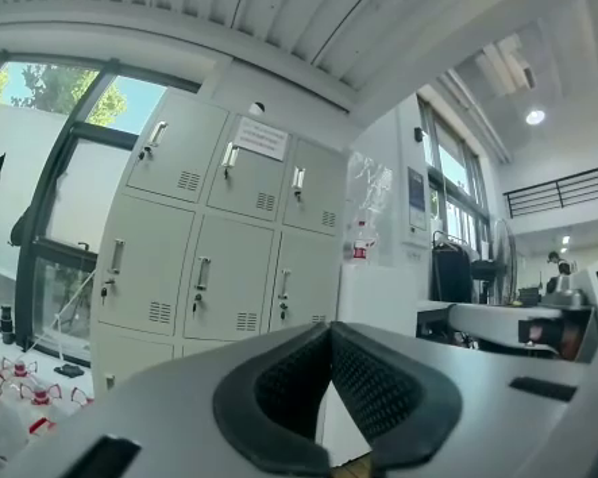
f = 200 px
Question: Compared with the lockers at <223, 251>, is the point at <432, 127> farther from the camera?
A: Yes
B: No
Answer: A

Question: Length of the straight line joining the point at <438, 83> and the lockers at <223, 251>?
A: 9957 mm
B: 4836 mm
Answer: B

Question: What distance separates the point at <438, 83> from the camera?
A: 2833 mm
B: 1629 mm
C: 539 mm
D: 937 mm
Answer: A

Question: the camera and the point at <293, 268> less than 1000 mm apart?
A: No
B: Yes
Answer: B

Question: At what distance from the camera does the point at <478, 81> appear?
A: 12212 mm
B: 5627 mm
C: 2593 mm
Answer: C

